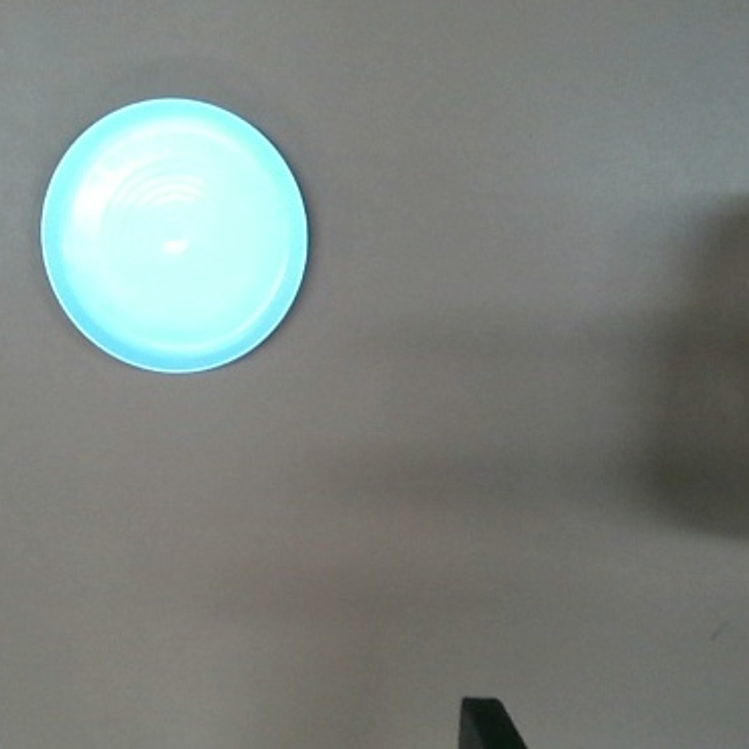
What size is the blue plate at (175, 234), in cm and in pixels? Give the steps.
Real span ~ 18.8 cm
Edges: (78, 139), (271, 333)
Apparent span = sqrt((271 - 78)**2 + (333 - 139)**2) = 274 px
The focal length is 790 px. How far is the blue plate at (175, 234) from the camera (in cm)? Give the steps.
Depth = focal length * real span / apparent span = 790 * 18.8 / 274 = 54.2 cm
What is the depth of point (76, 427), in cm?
60.2
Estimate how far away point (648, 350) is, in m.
0.581
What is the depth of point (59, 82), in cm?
54.4
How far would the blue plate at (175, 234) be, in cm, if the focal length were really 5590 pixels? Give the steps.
Depth = focal length * real span / apparent span = 5590 * 18.8 / 274 = 383.5 cm
